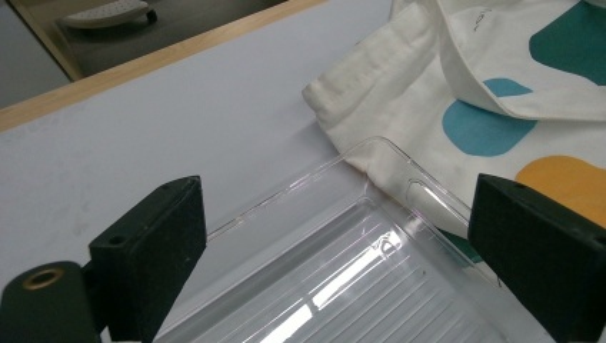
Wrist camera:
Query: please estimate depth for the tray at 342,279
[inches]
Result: 8.9
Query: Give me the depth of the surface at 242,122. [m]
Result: 0.332
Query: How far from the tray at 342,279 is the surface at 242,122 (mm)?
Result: 193
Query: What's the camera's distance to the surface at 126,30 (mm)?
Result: 1612
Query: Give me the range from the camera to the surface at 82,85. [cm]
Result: 41.8
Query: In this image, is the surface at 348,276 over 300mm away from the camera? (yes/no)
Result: No
